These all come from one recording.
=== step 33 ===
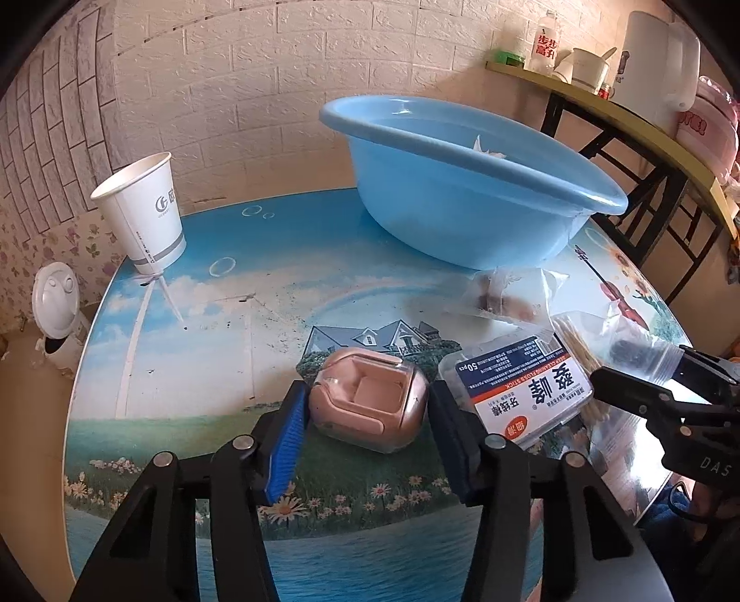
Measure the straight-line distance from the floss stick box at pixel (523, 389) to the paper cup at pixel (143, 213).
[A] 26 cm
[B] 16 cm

[A] 26 cm

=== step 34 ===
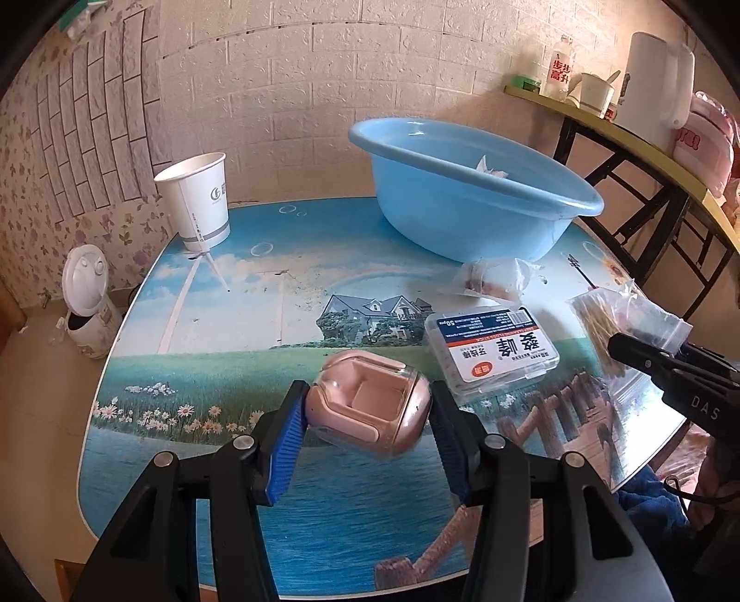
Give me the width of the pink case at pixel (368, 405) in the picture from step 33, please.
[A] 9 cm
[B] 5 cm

[B] 5 cm

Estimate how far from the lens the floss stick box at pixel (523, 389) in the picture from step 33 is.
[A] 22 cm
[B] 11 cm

[B] 11 cm

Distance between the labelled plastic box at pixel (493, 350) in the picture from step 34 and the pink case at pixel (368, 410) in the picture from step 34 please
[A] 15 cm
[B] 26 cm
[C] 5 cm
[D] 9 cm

[D] 9 cm

